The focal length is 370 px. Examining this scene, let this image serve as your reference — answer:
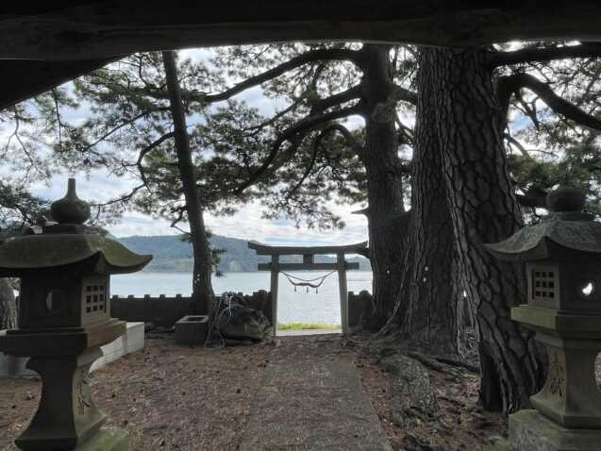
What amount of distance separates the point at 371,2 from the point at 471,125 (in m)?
2.59

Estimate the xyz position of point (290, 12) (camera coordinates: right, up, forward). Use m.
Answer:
(-0.03, 0.63, 1.09)

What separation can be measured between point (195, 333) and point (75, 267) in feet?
18.8

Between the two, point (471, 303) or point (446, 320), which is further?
point (446, 320)

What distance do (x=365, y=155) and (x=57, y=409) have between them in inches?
266

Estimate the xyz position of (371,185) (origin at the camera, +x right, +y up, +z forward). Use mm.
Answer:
(1466, 823, 7472)

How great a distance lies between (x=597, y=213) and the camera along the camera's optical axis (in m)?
6.15

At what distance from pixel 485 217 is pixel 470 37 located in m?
2.33

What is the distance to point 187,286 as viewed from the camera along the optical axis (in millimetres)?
11577

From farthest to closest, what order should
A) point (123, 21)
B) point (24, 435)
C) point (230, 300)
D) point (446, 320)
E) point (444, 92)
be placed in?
point (230, 300)
point (446, 320)
point (444, 92)
point (24, 435)
point (123, 21)

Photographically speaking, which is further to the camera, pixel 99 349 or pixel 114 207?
pixel 114 207

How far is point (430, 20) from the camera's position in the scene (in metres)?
1.04

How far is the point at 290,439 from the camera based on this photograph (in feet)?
9.55

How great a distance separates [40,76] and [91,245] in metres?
0.94

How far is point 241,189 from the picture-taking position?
802 centimetres

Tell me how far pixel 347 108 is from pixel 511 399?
592cm

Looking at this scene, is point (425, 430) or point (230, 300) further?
point (230, 300)

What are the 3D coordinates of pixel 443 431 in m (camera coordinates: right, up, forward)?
(1.17, -1.68, 2.93)

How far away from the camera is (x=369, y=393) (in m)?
3.90

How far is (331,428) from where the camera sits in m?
3.05

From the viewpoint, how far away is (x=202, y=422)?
11.2 ft

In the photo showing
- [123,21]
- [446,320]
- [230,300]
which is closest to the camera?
[123,21]

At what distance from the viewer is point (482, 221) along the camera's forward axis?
3.06m
